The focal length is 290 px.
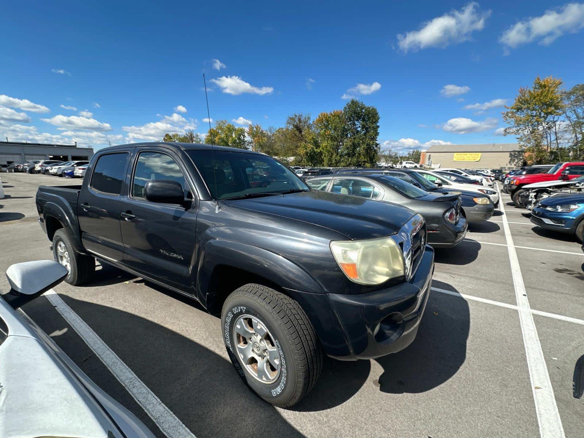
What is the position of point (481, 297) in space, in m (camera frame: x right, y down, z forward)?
(2.53, 1.04, 3.81)

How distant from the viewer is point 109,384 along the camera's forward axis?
2.21 m

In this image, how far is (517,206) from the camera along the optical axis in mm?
12742

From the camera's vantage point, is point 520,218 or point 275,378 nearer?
point 275,378

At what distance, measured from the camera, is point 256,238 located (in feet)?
6.44

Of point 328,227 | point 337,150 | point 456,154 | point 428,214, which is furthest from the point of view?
point 456,154

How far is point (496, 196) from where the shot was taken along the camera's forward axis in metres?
10.5

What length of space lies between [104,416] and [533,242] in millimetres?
8551

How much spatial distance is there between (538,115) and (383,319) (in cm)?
5257

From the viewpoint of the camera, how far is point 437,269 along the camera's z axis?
4824 mm

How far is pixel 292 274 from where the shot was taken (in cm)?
180

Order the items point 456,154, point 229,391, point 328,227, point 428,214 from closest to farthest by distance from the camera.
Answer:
point 328,227
point 229,391
point 428,214
point 456,154

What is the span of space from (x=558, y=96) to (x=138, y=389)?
5296cm

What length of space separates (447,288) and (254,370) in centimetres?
311

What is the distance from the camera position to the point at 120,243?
308cm

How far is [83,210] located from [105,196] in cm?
54

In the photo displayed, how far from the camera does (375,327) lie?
1738mm

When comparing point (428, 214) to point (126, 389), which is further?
point (428, 214)

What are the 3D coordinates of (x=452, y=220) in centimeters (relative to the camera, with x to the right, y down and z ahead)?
(283, 3, 505)

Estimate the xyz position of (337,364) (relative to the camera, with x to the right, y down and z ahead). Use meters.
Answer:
(0.40, 1.28, 2.52)

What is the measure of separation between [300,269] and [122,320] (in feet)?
8.12

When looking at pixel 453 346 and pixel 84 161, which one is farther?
pixel 84 161

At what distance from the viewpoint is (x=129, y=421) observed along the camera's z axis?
3.24 feet
